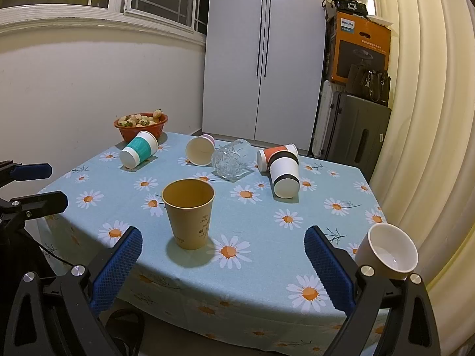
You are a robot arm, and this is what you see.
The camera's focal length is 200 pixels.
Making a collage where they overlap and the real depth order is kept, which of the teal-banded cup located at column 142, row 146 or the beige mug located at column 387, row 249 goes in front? the beige mug
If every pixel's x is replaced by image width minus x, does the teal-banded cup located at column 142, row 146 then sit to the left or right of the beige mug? right
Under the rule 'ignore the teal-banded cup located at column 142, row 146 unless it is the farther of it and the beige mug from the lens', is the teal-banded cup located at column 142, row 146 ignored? no
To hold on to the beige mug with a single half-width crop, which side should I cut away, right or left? left
